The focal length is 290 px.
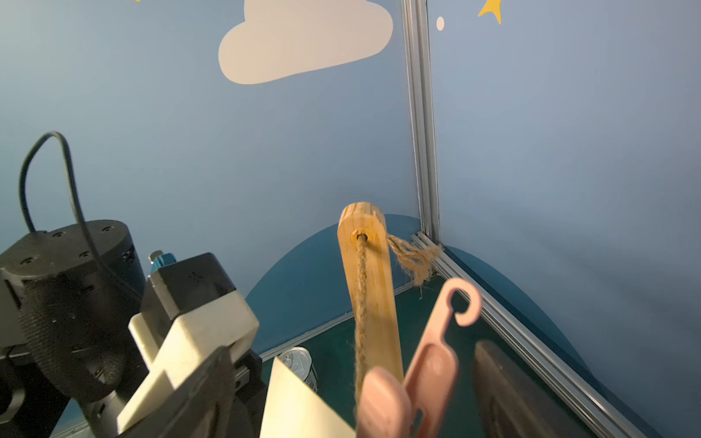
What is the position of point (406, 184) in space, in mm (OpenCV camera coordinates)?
(123, -73, 641)

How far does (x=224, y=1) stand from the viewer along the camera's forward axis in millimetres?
400

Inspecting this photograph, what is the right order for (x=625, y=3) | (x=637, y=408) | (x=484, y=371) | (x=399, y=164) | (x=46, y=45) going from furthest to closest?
(x=399, y=164) > (x=637, y=408) > (x=46, y=45) > (x=625, y=3) > (x=484, y=371)

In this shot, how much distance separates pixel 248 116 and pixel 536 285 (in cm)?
53.5

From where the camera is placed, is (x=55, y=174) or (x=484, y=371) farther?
(x=55, y=174)

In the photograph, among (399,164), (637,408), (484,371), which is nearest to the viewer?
(484,371)

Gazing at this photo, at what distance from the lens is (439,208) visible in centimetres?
65.7

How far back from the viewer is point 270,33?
1.429 ft

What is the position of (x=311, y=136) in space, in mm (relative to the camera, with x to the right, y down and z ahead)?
(-71, -143, 522)

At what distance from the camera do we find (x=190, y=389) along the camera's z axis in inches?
3.03

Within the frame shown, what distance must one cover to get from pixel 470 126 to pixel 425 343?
46.9 centimetres

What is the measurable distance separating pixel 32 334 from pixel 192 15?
1.349ft

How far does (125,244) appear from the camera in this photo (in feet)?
0.56

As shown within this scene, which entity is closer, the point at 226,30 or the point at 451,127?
the point at 226,30

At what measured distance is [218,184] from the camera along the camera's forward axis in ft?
1.63

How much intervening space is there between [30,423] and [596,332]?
577 mm

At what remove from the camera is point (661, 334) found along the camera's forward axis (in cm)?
33.9

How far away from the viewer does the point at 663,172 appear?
11.14 inches

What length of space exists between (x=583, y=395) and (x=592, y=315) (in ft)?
0.34

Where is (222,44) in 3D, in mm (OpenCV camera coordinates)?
(-193, -246, 419)

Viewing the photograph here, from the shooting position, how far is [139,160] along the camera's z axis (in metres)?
0.44

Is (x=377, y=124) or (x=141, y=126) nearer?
(x=141, y=126)

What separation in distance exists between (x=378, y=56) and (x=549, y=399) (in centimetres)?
53.8
